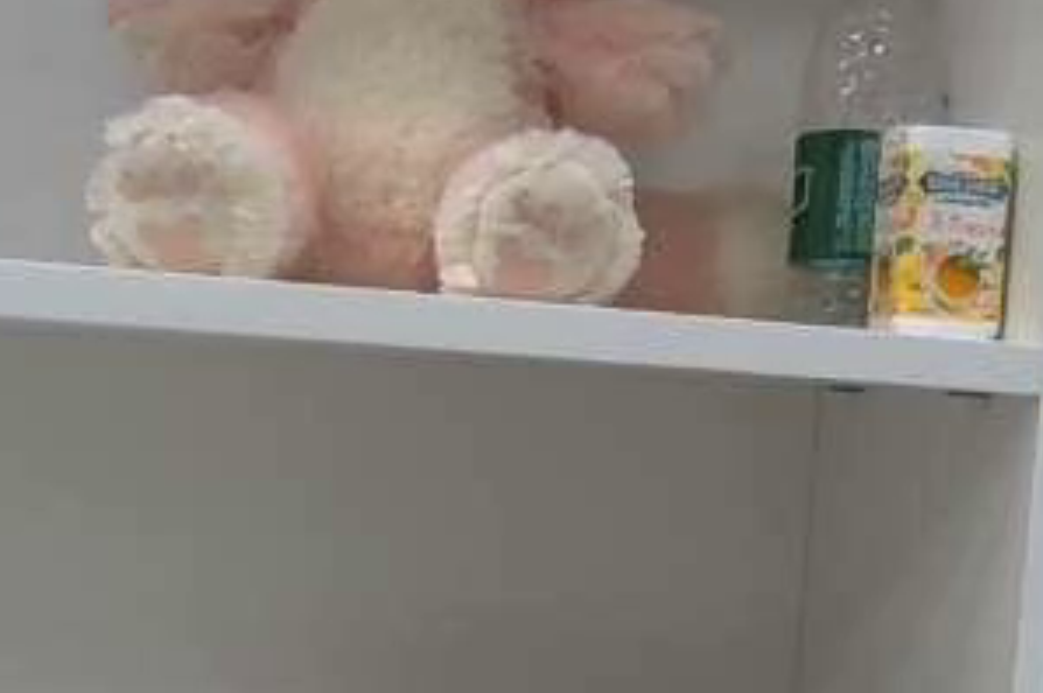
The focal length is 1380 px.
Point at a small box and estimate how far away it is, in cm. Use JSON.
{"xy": [943, 173], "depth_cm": 51.1}
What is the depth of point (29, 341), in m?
0.65
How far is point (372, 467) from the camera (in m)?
0.69
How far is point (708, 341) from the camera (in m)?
0.47
